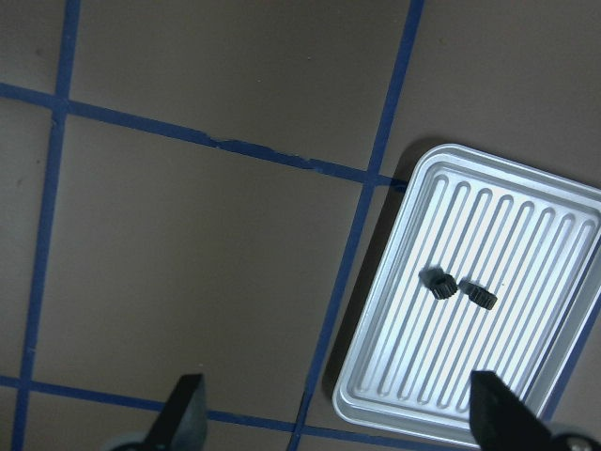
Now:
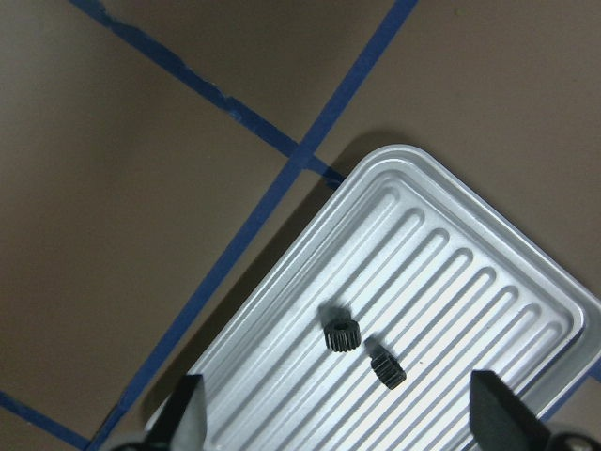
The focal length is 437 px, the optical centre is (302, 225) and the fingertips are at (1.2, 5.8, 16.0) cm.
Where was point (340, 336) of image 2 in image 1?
[443, 287]
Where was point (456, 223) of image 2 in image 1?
[494, 180]
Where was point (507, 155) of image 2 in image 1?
[512, 120]
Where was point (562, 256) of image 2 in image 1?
[576, 173]
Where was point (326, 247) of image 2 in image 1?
[409, 232]
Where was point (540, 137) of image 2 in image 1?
[530, 98]
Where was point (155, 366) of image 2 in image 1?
[321, 356]
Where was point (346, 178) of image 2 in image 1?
[409, 182]
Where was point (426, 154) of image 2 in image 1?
[457, 145]
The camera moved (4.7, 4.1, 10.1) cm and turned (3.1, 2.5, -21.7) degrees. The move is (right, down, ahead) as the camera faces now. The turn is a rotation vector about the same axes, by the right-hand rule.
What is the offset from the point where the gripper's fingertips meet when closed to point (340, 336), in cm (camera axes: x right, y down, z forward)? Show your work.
In image 1: (443, 287)
Lens distortion: small
With the camera's turn undone = (443, 287) rotated by (-3.1, -2.5, 21.7) degrees = (387, 354)
Shift in x = 387 - 340 = 47 px
Pixels from centre = 387 - 302 = 85 px
Depth = (focal length × move right - pixels from centre × move ahead) / shift = (437 × 4.7 - 85 × 10.1) / 47 = (2053.9 - 858.5) / 47 = 1195.4 / 47 = 25.4 cm
Right of the camera = (x - centre x) × depth / focal length = (340 - 302) × 25.4 / 437 = 2.2 cm
Down from the camera = (y - centre y) × depth / focal length = (336 - 225) × 25.4 / 437 = 6.5 cm
Offset = (right, down, depth) - fingertips = (2.2, 6.5, 25.4) - (1.2, 5.8, 16.0) = (1.0, 0.7, 9.4) cm
Between the fingers? no
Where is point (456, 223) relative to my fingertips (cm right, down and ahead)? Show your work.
In image 1: (494, 180)
Lens distortion: small
With the camera's turn undone = (494, 180) rotated by (-3.1, -2.5, 21.7) degrees = (471, 273)
Shift in y = 273 - 223 = 50 px
Pixels from centre = 273 - 225 = 48 px
Depth = (focal length × move down - pixels from centre × move ahead) / shift = (437 × 4.1 - 48 × 10.1) / 50 = (1791.7 - 484.8) / 50 = 1306.9 / 50 = 26.1 cm
Right of the camera = (x - centre x) × depth / focal length = (456 - 302) × 26.1 / 437 = 9.2 cm
Down from the camera = (y - centre y) × depth / focal length = (223 - 225) × 26.1 / 437 = -0.1 cm
Offset = (right, down, depth) - fingertips = (9.2, -0.1, 26.1) - (1.2, 5.8, 16.0) = (8.0, -5.9, 10.1) cm
Between the fingers? no
